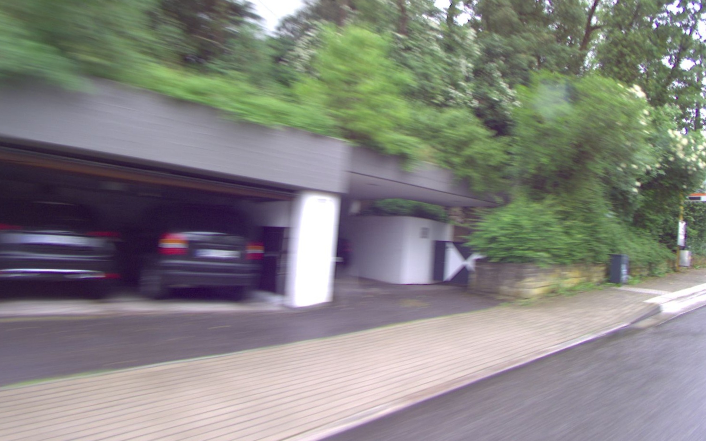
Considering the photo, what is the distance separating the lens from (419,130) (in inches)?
428

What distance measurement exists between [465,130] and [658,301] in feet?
17.7

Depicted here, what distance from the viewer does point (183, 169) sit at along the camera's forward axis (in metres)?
6.69

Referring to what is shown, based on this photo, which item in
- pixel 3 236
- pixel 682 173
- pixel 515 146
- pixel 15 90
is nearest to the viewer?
pixel 15 90

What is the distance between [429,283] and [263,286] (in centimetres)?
453

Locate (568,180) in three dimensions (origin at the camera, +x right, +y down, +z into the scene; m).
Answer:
(5.03, -0.89, 10.94)

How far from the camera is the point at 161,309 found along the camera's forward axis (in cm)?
663

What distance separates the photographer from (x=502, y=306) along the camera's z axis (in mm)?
8854

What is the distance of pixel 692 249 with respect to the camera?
55.2 ft

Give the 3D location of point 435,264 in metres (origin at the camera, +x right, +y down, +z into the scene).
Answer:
(2.19, 1.13, 12.44)

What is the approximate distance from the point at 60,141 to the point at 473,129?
7.95 metres

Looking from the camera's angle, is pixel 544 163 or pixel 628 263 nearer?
pixel 544 163

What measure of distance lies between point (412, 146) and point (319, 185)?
2.85 metres

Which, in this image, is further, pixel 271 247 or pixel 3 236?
pixel 271 247

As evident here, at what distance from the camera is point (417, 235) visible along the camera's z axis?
12.1 m

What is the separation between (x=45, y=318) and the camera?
5.49 metres

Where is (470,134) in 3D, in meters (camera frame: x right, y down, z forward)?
(2.63, -1.86, 10.52)

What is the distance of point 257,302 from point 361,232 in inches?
223

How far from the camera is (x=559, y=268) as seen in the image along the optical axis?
34.6 ft

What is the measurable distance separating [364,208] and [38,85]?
367 inches

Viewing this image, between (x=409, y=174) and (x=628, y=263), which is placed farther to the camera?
(x=628, y=263)

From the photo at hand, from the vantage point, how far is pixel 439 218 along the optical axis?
44.3 ft

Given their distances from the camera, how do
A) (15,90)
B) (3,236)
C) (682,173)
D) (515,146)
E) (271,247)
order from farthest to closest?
(682,173)
(515,146)
(271,247)
(3,236)
(15,90)
